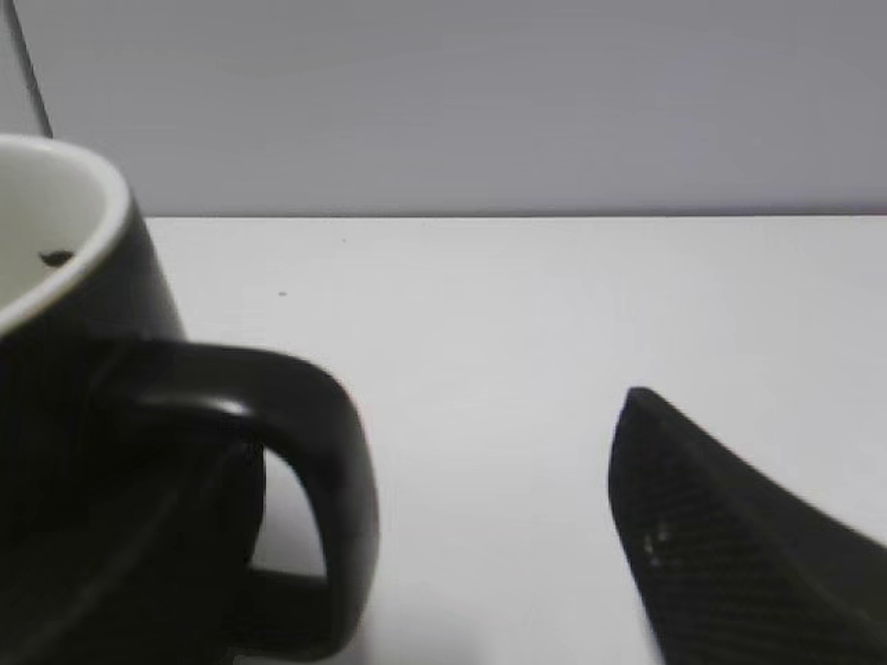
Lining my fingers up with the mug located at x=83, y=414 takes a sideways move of 1.6 in to the left.
